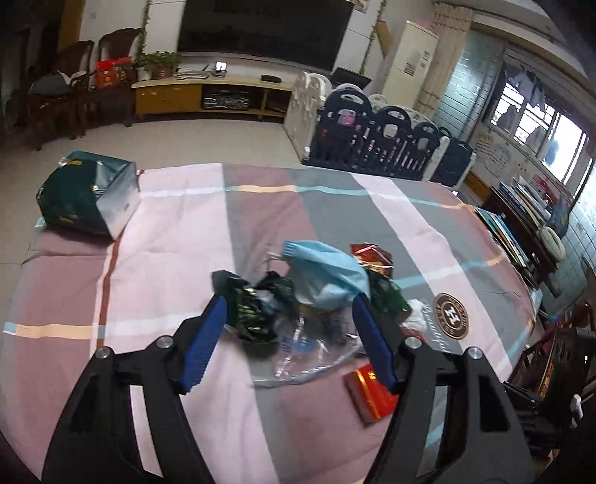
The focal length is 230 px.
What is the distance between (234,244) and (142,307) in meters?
0.131

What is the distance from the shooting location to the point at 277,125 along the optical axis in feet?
6.605

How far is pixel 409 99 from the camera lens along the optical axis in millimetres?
1994

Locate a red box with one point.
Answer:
(373, 395)

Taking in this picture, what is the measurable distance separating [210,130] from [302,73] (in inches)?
35.03

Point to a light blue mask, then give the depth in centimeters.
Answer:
[328,276], 18.7 centimeters

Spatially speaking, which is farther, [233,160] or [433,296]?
[233,160]

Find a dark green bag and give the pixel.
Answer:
[86,197]

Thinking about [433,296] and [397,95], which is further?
[397,95]

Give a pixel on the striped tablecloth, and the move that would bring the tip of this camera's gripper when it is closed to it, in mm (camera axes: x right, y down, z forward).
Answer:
(168, 238), offset (-145, -36, 119)

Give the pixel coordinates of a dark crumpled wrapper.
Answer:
(253,309)

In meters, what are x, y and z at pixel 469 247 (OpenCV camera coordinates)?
(0.419, 0.019, 0.409)

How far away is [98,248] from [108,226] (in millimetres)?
34

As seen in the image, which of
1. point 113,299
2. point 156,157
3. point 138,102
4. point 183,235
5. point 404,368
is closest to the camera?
point 404,368

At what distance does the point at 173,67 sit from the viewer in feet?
4.755

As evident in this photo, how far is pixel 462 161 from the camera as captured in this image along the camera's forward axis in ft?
5.575

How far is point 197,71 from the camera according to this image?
5.296 feet

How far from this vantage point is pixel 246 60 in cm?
178.0

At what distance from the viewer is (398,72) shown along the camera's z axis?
1.790 m

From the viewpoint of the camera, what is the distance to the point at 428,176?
1.765 meters

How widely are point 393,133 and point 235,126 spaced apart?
130.3cm

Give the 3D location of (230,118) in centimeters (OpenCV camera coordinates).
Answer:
(-55.2, -115.5, 192.5)
